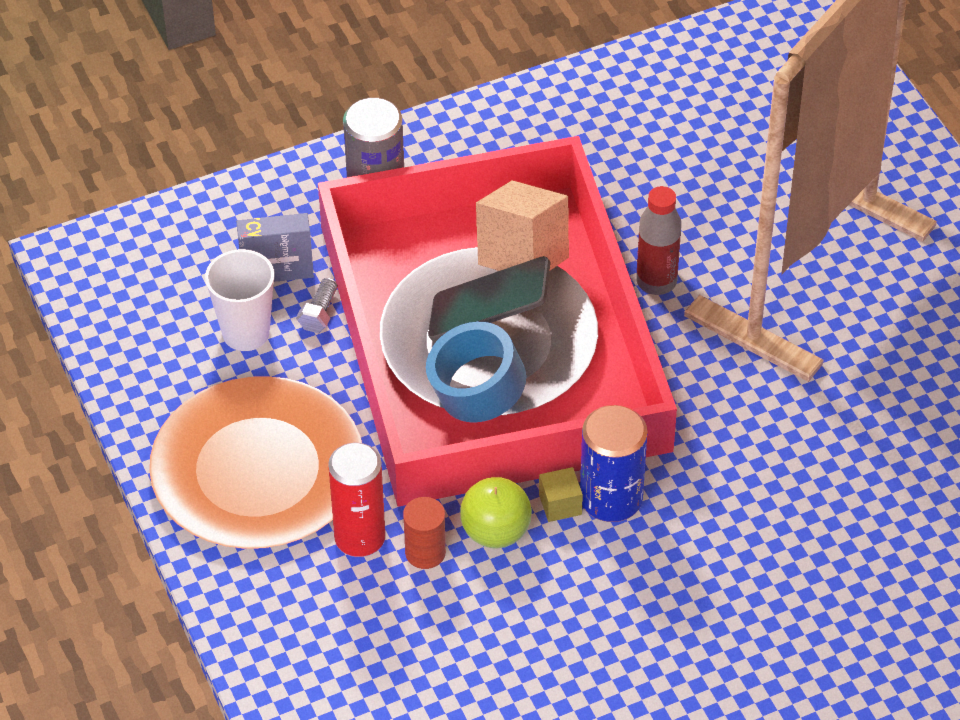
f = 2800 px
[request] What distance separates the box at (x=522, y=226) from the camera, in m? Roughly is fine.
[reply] About 3.0 m
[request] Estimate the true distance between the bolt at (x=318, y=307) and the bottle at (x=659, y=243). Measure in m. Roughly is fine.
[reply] About 0.4 m
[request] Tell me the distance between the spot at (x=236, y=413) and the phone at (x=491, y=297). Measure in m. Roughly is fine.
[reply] About 0.3 m
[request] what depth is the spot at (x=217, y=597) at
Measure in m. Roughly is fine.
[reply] About 2.9 m
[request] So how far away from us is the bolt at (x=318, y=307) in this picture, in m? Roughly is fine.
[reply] About 3.1 m
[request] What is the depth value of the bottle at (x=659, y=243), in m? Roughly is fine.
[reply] About 3.0 m
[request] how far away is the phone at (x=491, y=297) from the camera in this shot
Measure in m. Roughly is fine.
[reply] About 3.0 m
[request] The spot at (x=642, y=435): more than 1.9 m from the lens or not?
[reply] Yes
